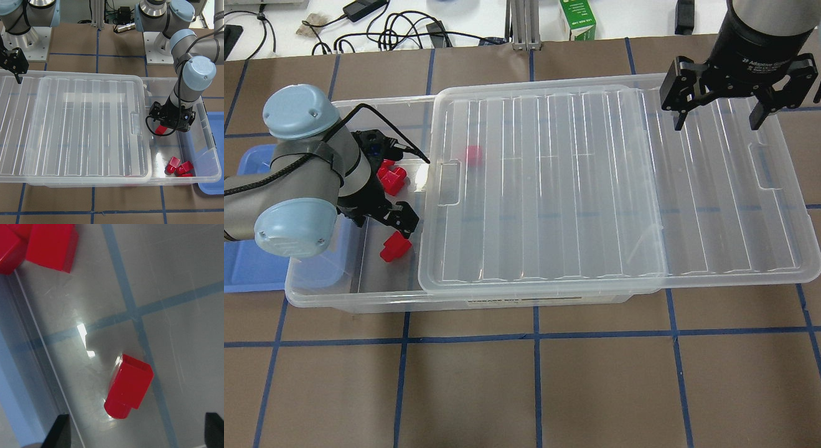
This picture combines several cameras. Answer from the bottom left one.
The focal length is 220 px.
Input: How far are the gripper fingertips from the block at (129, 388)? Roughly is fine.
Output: 0.05 m
